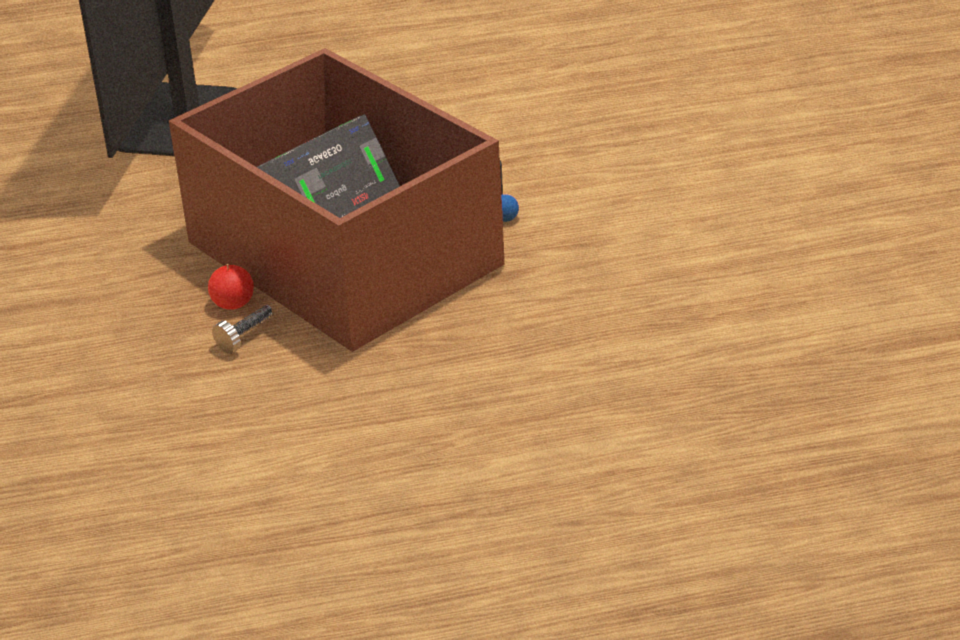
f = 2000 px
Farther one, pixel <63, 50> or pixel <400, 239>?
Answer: pixel <63, 50>
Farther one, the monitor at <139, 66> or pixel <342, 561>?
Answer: monitor at <139, 66>
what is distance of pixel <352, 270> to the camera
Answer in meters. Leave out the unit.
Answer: 2.79
